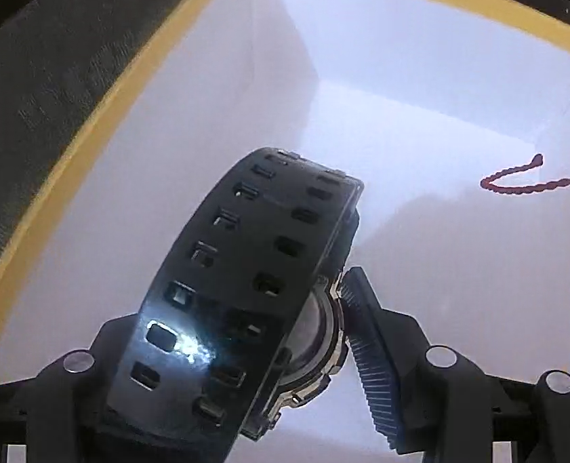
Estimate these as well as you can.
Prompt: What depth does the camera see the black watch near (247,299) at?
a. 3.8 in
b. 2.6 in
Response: b.

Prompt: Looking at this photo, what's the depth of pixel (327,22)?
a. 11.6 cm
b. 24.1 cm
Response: b.

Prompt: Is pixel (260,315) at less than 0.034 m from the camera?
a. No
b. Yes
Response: a.

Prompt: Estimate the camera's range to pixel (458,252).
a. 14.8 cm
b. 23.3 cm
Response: b.

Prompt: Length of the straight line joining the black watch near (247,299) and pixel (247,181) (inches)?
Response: 0.9 in

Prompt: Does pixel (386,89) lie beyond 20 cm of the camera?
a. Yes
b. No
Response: a.

